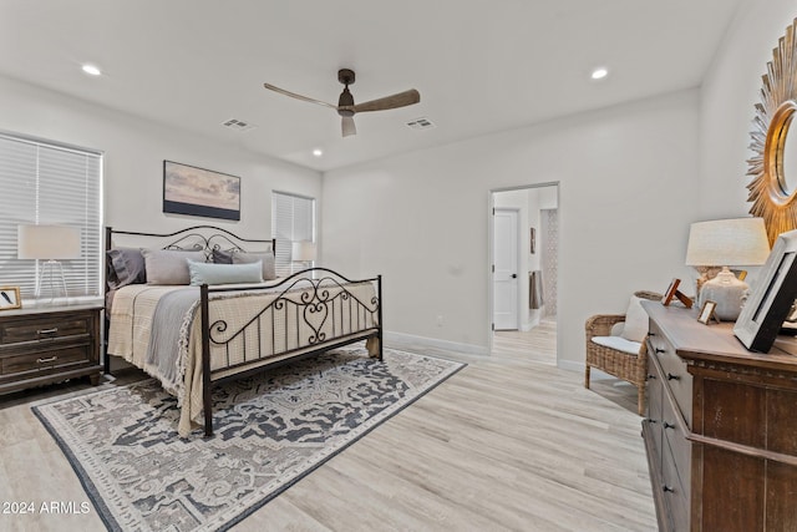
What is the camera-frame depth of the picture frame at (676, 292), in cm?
189.2
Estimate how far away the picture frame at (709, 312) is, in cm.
137.9
